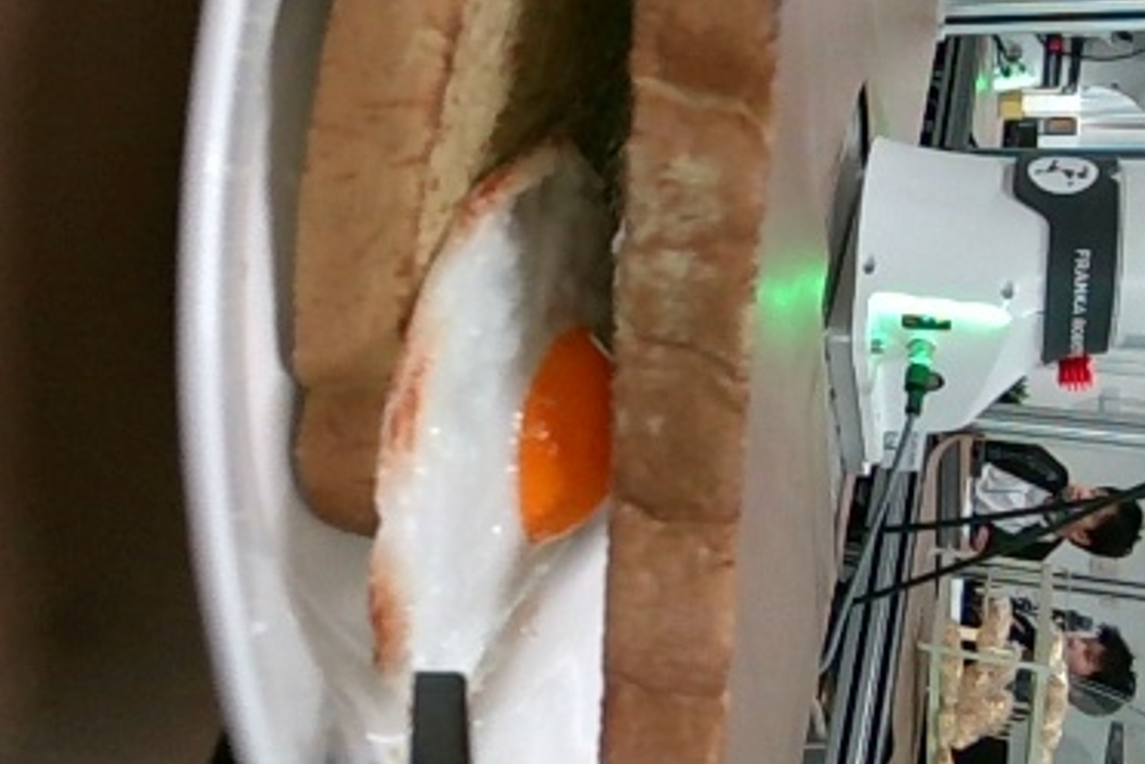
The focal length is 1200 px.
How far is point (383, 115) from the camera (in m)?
0.144
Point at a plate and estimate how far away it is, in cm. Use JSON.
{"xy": [315, 722], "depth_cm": 12.7}
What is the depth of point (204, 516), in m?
0.112
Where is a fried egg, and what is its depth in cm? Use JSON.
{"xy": [500, 402], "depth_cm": 17.1}
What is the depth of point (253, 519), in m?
0.118
